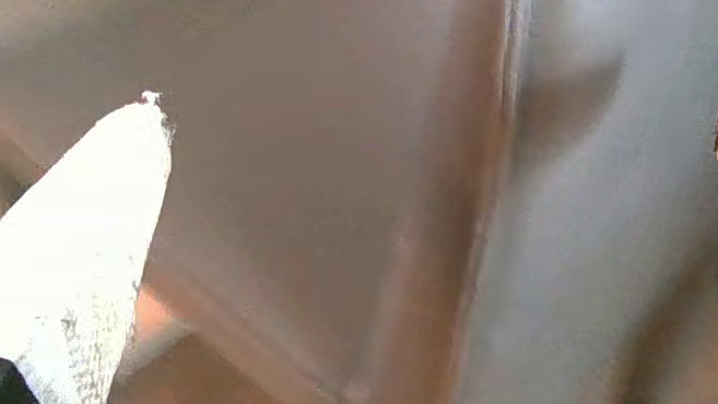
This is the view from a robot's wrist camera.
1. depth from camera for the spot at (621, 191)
23.1 cm
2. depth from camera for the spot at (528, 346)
24.9 cm
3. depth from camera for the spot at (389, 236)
36.8 cm
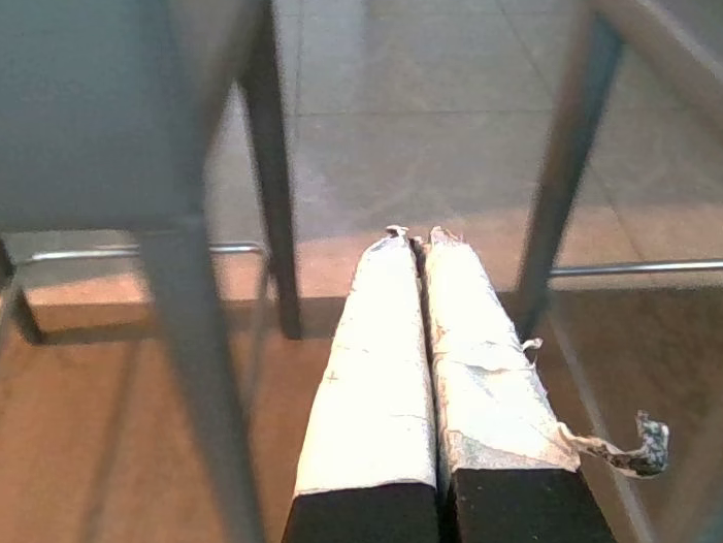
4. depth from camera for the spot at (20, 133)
32.2 cm
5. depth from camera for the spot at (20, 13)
28.3 cm
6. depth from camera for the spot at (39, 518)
79.3 cm
